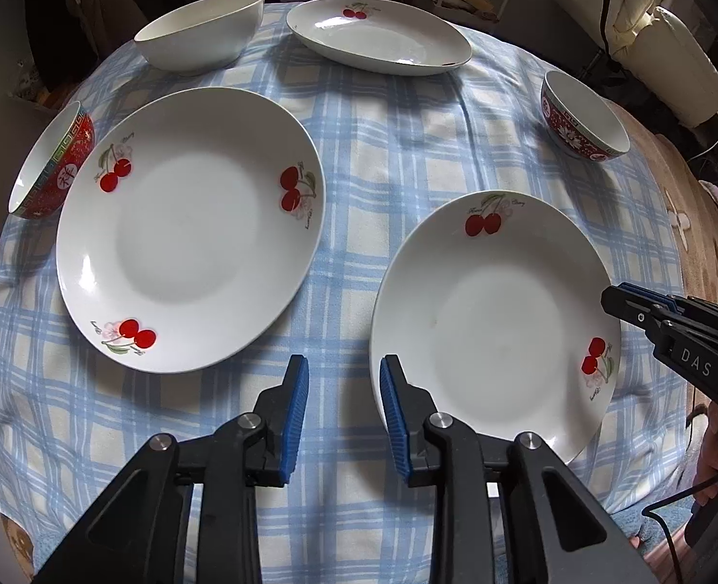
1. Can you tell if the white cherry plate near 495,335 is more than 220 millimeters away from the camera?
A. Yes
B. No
B
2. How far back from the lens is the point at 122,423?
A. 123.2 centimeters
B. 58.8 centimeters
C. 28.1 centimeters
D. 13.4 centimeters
D
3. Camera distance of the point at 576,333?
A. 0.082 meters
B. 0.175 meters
B
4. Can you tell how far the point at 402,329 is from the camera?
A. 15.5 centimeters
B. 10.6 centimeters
A
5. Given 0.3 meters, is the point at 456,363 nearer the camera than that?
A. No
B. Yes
B
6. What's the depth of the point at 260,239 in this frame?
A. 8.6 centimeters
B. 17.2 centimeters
B
